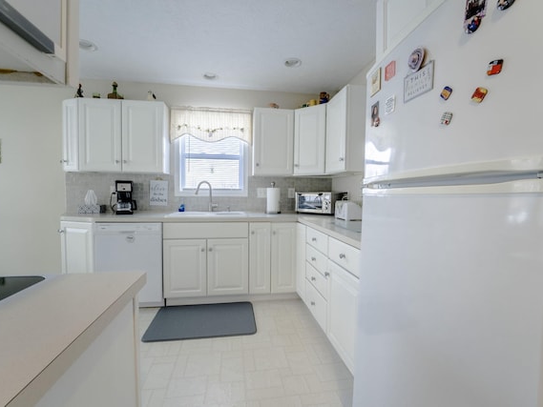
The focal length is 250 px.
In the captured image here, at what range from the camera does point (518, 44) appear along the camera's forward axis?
1.60ft

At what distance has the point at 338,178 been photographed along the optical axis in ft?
9.71

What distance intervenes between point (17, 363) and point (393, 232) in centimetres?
94

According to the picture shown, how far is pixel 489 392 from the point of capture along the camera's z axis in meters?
0.53

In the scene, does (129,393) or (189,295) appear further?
(189,295)

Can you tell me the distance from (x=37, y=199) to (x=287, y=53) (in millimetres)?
3078

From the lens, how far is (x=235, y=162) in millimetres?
3085

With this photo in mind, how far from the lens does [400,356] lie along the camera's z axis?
0.80m

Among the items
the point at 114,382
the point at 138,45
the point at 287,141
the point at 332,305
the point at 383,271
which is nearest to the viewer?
the point at 114,382

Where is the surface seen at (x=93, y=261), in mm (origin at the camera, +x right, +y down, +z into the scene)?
(-1636, 535, 2269)

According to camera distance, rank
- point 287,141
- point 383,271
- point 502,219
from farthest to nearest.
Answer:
1. point 287,141
2. point 383,271
3. point 502,219

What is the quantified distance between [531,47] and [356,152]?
1818 millimetres

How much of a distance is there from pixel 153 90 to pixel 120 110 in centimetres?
50

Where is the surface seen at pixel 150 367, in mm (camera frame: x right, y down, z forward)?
(-797, 1079, 1628)

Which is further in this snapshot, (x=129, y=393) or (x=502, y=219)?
(x=129, y=393)

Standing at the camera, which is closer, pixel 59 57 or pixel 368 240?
pixel 59 57

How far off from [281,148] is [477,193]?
2.37 m

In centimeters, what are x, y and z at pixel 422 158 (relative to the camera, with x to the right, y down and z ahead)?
(44, -13, 73)

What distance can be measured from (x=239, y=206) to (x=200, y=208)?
0.46 meters

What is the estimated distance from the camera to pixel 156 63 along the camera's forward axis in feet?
7.96

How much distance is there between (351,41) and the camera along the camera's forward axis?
205 cm

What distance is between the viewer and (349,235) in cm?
147

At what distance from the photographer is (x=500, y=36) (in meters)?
0.52
